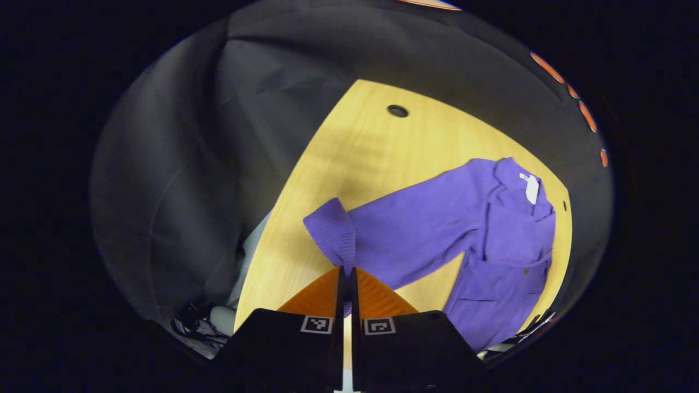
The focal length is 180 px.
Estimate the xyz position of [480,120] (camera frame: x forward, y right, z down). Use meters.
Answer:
(0.390, 0.428, -0.296)

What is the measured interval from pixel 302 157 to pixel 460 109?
0.503 metres

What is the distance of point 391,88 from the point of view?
414mm

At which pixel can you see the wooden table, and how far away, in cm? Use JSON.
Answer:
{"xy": [361, 158], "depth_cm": 30.1}

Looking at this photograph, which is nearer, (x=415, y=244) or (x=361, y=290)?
(x=361, y=290)

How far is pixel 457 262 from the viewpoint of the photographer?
237 millimetres

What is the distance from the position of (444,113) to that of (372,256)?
0.469 m

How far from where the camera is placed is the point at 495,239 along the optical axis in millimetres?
252

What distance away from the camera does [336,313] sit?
71 mm

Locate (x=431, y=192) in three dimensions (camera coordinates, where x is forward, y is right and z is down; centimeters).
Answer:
(28.2, 14.3, -1.4)

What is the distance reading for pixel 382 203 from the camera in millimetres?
264

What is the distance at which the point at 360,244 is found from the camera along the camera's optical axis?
0.236m

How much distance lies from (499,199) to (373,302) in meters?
0.398

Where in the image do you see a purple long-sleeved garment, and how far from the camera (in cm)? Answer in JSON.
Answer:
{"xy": [492, 256], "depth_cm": 23.7}

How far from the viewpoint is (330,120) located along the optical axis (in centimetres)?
33.6

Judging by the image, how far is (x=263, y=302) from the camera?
0.635 ft

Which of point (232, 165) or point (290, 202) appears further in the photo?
point (232, 165)

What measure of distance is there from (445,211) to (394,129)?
219 mm

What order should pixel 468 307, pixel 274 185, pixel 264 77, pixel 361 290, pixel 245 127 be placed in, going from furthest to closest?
pixel 274 185
pixel 245 127
pixel 264 77
pixel 468 307
pixel 361 290
